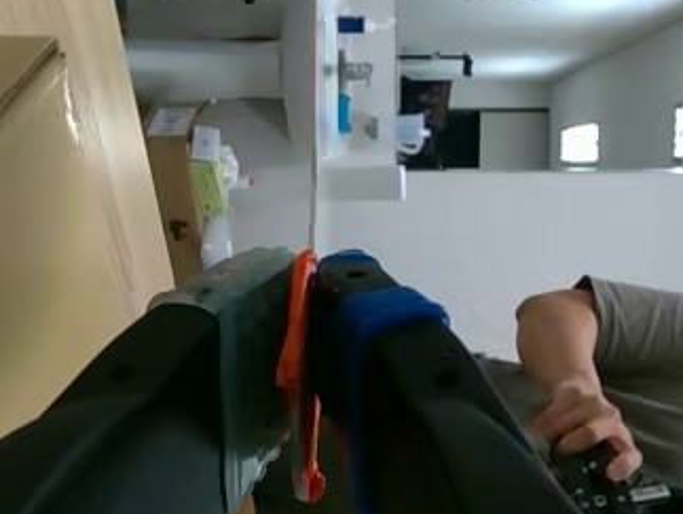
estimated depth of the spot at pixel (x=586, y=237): 8.0 feet
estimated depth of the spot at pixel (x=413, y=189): 8.1 feet
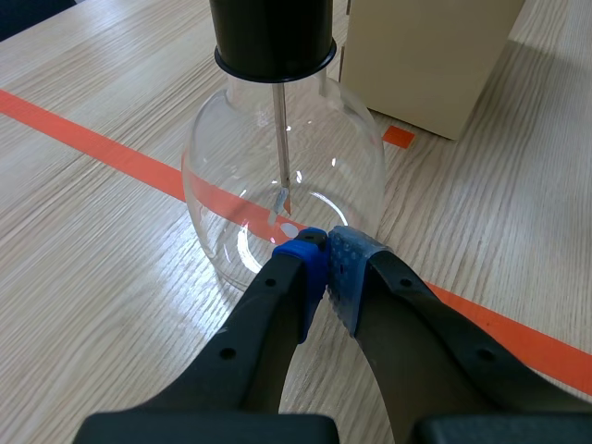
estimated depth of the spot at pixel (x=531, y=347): 0.6 feet
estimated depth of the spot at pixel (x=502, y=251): 0.7 feet
